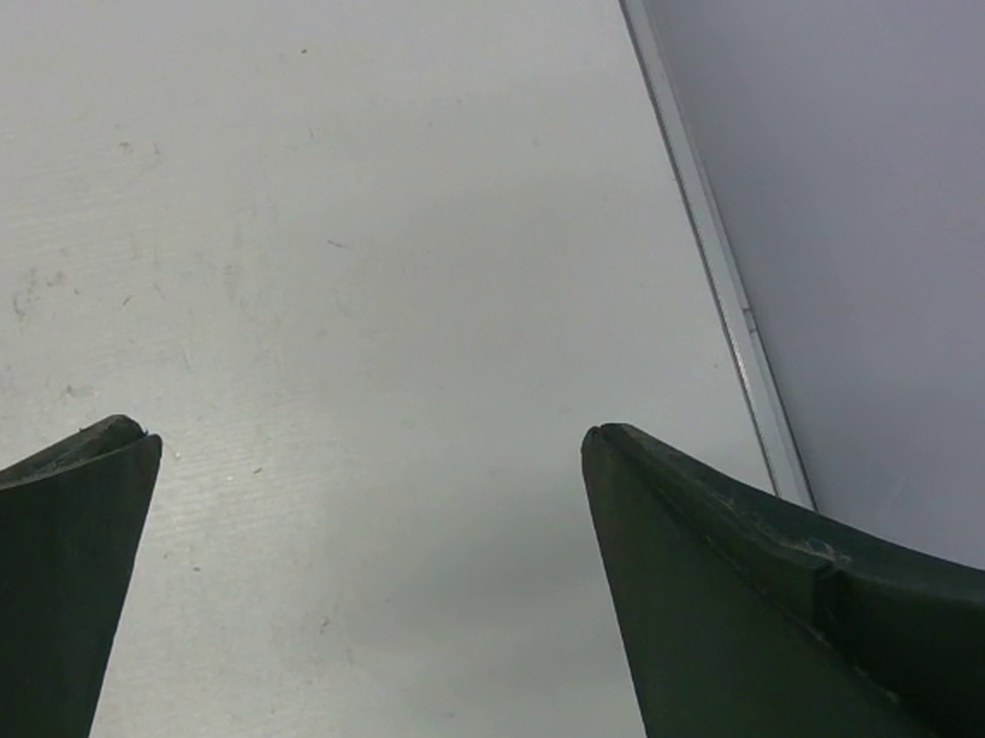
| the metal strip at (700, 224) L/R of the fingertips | right |
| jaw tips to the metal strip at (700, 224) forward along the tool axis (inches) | 8.3 |
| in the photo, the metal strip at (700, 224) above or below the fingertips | above |
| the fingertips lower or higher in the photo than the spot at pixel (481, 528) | higher |
